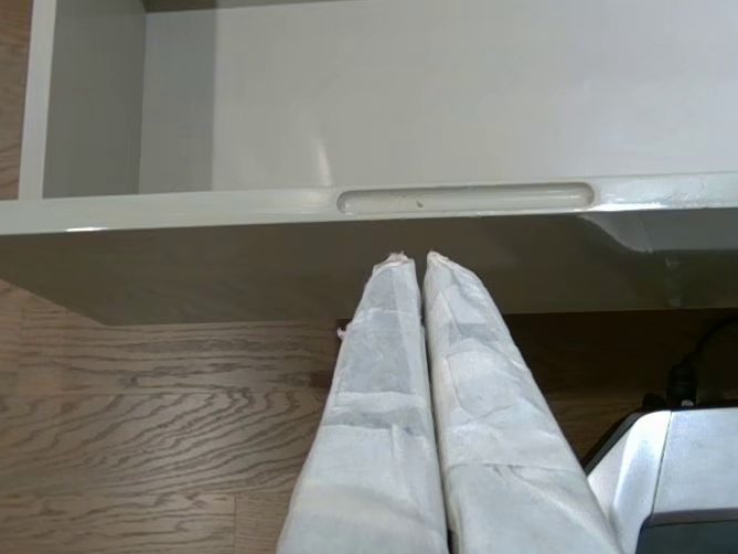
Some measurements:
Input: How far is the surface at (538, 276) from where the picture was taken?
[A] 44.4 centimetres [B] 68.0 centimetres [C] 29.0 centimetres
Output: [A] 44.4 centimetres
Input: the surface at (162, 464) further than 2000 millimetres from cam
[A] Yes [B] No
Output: [B] No
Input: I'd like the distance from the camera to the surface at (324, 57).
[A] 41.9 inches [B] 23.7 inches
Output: [B] 23.7 inches
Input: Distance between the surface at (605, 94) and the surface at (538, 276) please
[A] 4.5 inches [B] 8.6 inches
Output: [B] 8.6 inches
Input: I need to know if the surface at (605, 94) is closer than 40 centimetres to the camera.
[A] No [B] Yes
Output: [A] No
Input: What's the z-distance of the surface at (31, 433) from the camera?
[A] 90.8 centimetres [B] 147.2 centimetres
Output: [A] 90.8 centimetres
